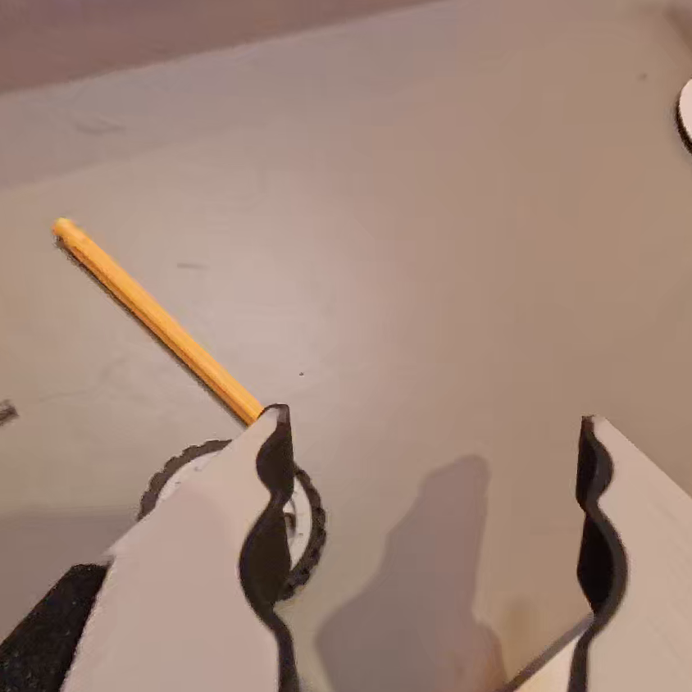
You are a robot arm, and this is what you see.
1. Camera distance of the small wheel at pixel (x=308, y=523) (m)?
It's 0.171 m away.
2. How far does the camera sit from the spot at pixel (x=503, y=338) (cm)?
I'd say 22.0 cm.
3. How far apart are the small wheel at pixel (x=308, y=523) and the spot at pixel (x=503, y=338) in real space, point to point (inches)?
The distance is about 3.7 in.
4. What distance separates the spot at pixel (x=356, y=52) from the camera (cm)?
That's 27.3 cm.
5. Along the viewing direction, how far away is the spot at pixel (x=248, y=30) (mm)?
The depth is 267 mm.
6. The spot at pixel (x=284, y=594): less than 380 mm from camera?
yes
